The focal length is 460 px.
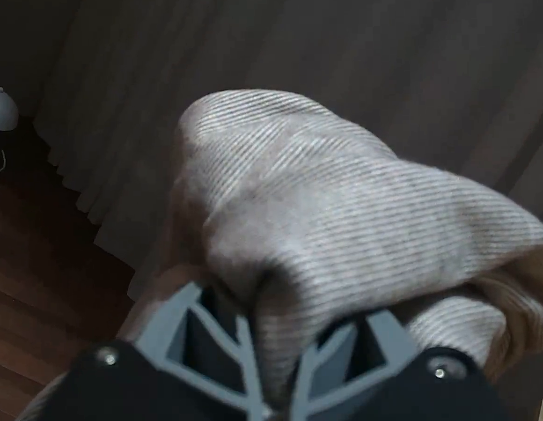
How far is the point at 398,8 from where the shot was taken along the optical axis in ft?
3.25

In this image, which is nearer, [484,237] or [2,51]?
[484,237]

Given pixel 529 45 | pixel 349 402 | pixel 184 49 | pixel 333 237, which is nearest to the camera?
pixel 349 402

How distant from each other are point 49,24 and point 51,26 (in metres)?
0.01

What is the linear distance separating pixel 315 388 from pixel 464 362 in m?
0.03

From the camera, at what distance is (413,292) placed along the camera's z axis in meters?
0.10

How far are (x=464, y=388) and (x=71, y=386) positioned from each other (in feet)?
0.21

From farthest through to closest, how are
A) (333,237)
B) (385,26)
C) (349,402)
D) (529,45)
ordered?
(385,26), (529,45), (333,237), (349,402)

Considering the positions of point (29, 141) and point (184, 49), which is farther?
point (29, 141)

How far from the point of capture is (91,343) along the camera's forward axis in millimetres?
1180

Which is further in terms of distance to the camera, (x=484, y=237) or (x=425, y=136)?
(x=425, y=136)

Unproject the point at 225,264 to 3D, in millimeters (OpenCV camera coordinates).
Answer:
(-10, 12, 104)

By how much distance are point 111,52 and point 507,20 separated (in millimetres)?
1381

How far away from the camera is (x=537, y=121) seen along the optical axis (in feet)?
2.69

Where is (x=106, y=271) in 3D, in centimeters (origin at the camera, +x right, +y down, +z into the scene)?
(-51.9, 20.0, 144.5)

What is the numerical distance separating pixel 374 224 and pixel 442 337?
3.2 centimetres

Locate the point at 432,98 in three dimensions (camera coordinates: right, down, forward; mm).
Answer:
(351, -237, 956)

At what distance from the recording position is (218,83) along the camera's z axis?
51.49 inches

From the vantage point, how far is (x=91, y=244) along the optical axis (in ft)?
5.00

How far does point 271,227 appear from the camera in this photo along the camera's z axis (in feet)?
0.34

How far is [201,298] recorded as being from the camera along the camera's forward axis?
4.10 inches

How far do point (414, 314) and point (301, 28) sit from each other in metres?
1.15

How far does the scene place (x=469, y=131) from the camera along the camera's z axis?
0.91 meters
